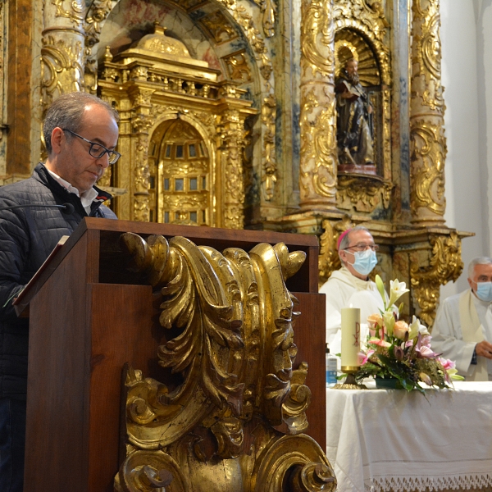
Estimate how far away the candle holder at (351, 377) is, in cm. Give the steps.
Opposite edges: (333, 387), (366, 387)
True size ~ 15.3 cm
Size in pixels = 366 - 333 = 33 px
Focal length ~ 800 px
Distance from the camera = focal length * true size / size in pixels = 800 * 15.3 / 33 = 370.9 cm
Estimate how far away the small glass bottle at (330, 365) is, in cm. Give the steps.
Opposite edges: (327, 344), (327, 387)
True size ~ 20.7 cm
Size in pixels = 387 - 344 = 43 px
Distance from the camera = focal length * true size / size in pixels = 800 * 20.7 / 43 = 385.1 cm
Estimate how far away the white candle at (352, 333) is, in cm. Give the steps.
Opposite edges: (350, 307), (350, 367)
True size ~ 27.3 cm
Size in pixels = 367 - 307 = 60 px
Distance from the camera = focal length * true size / size in pixels = 800 * 27.3 / 60 = 364.0 cm
